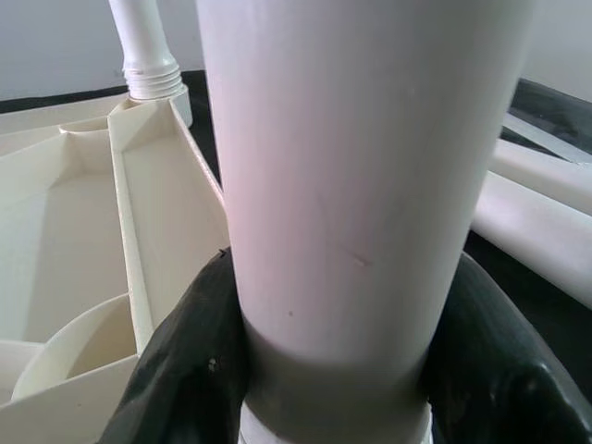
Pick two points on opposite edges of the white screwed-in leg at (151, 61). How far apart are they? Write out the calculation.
Real size ≈ 4.4 cm
Edge pixels: (123, 69), (173, 56)
Size in pixels = √((173 − 123)² + (69 − 56)²) = 52 px
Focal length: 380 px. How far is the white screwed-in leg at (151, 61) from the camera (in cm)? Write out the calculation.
Depth = focal length × real size / size in pixels = 380 × 4.4 / 52 = 32.2 cm
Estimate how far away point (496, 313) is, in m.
0.061
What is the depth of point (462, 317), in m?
0.062
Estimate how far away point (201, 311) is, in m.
0.064
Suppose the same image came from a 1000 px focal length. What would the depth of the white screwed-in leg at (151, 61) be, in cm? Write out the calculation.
Depth = focal length × real size / size in pixels = 1000 × 4.4 / 52 = 84.6 cm
